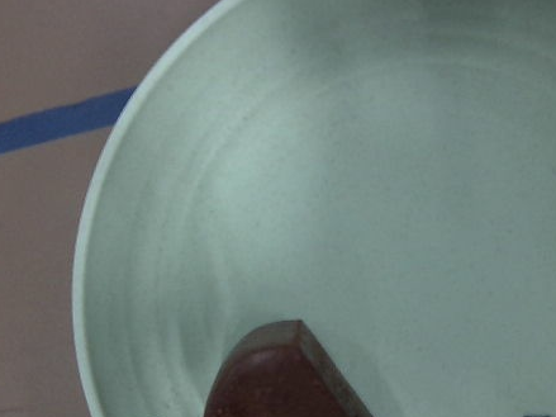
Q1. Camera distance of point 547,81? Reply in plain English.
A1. About 16.5cm.

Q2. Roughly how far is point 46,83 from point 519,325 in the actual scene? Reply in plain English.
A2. About 16.1cm apart.

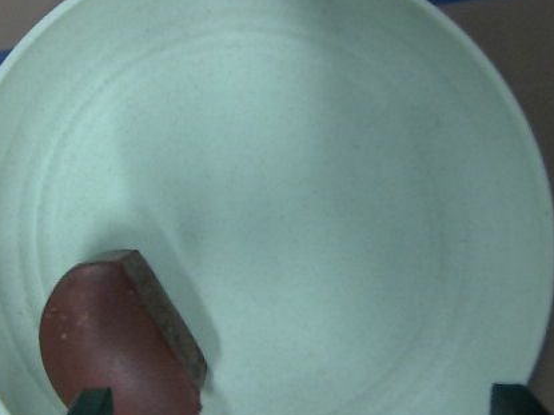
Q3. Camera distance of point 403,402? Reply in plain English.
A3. About 22.2cm.

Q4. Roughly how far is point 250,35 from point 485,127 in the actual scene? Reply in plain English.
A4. About 8.5cm apart.

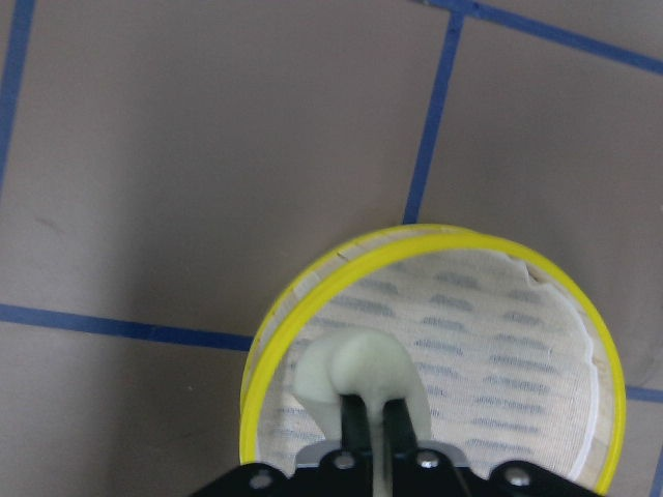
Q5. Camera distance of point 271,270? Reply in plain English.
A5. About 29.6cm.

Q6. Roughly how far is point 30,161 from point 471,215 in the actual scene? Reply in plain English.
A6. About 26.6cm apart.

